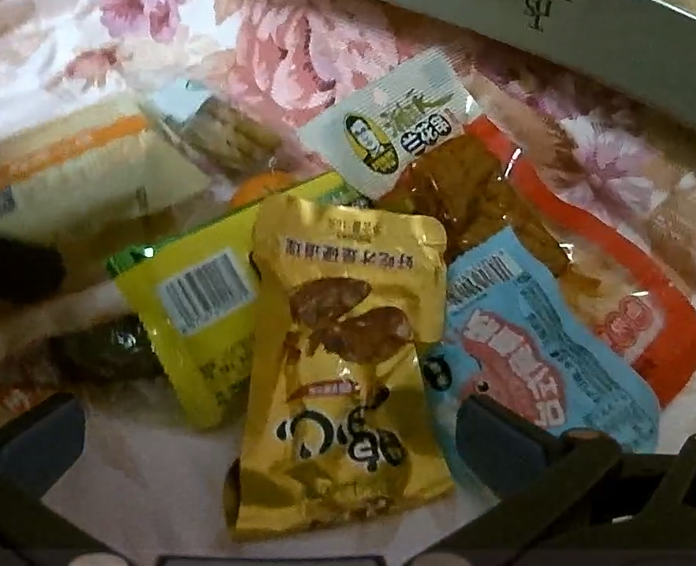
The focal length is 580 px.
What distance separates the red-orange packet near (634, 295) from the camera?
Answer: From where the picture was taken, the red-orange packet near (634, 295) is about 0.198 m away.
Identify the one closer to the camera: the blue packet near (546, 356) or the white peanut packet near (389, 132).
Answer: Between the blue packet near (546, 356) and the white peanut packet near (389, 132), the lens is nearest to the blue packet.
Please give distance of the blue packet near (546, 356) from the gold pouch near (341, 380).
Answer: A straight line from the blue packet near (546, 356) to the gold pouch near (341, 380) would be 0.061 m long.
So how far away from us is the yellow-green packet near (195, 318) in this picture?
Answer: Measured from the camera, the yellow-green packet near (195, 318) is 0.163 m away.
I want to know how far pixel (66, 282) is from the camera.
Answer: The distance from the camera to pixel (66, 282) is 0.178 m.
